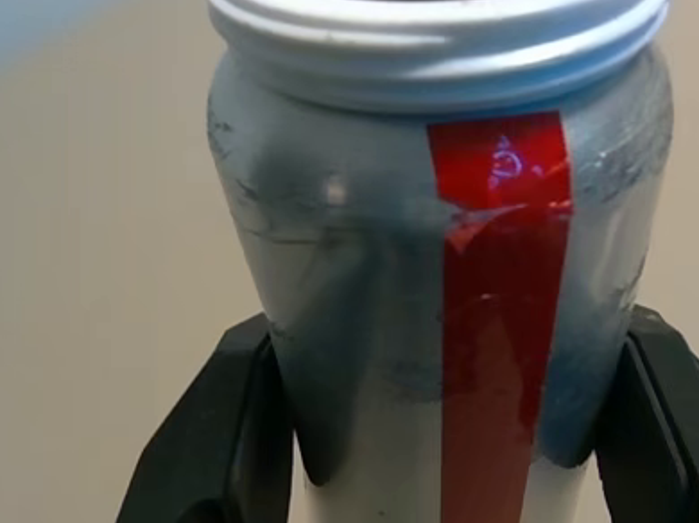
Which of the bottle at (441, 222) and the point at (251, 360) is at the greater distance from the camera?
the point at (251, 360)

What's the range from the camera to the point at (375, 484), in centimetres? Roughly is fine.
roughly 9 centimeters

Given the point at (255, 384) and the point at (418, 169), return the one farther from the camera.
the point at (255, 384)

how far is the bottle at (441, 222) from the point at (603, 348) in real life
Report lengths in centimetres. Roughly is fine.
roughly 3 centimeters

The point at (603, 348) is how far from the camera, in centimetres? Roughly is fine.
roughly 8 centimeters

